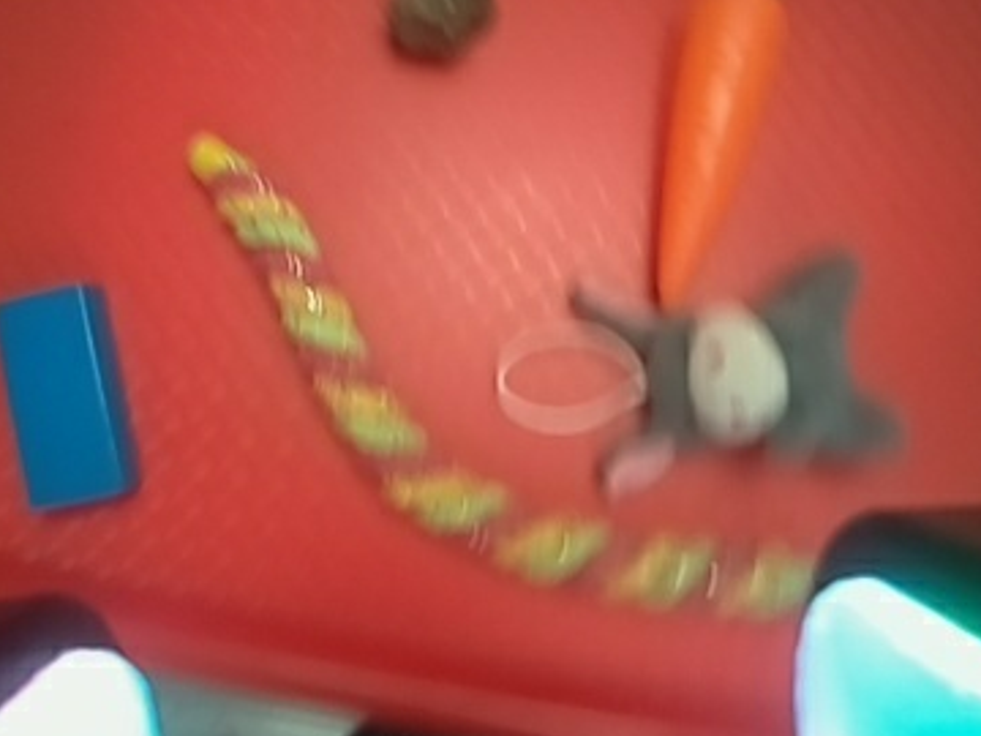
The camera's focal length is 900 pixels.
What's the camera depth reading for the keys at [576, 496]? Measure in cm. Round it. Not in frame.
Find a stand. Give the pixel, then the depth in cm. Stand not found.
Find the grey plush mouse. Give the pixel, then the depth in cm. [745, 372], 26 centimeters
At which pixel can you see the toy carrot, and how far away, in cm? [715, 94], 27 centimeters
What's the minimum gripper opening that fits around the blue block? Measure in cm. Round it. Around 3 centimeters.
